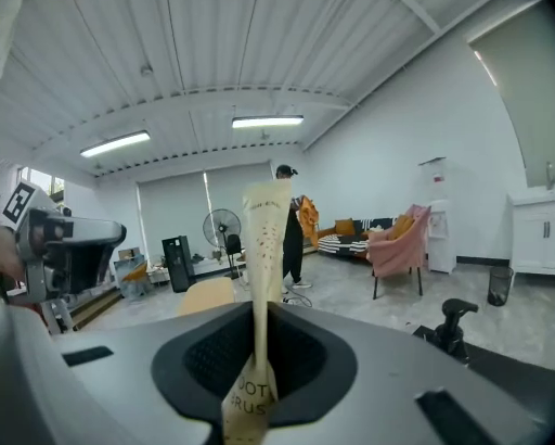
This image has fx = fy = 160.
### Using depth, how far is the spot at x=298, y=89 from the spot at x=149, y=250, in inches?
183.1 in

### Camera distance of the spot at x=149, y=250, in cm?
326.7 cm

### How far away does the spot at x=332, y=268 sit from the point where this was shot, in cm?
282.2 cm

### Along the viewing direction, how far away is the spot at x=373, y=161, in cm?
269.3 cm

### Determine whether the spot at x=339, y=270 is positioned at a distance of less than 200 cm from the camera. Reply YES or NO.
NO

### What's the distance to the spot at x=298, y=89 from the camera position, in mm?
2200 mm

